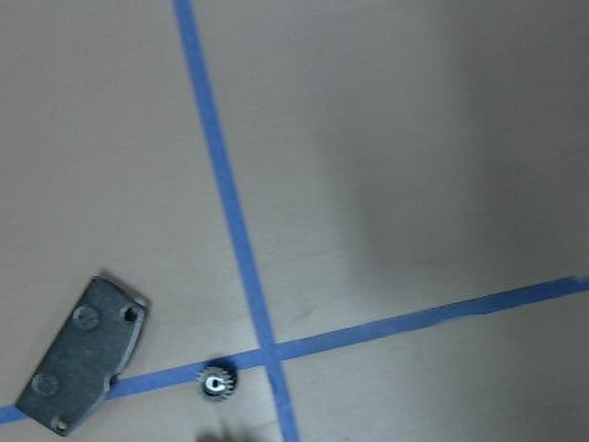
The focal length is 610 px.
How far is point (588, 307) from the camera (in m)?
0.34
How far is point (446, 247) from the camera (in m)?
0.34
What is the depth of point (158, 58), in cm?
33.2
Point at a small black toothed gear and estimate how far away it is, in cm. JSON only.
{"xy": [218, 380], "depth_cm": 34.6}
